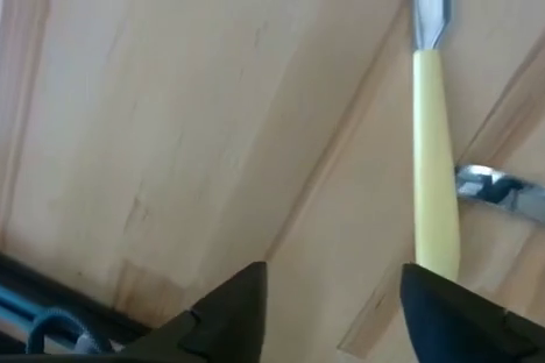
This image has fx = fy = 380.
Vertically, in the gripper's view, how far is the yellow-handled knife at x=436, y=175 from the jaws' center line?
1.3 cm up.

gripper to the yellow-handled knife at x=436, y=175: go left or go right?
Right.

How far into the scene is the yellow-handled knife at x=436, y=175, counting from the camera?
17.0 cm.

